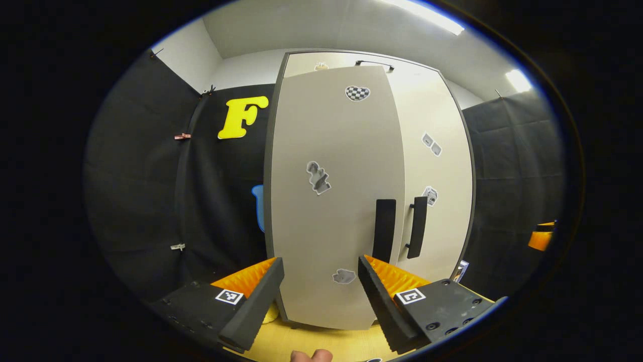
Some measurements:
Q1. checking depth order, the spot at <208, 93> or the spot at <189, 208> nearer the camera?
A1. the spot at <189, 208>

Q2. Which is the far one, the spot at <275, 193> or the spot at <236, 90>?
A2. the spot at <236, 90>

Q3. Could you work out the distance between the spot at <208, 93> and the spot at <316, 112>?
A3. 46.6 in

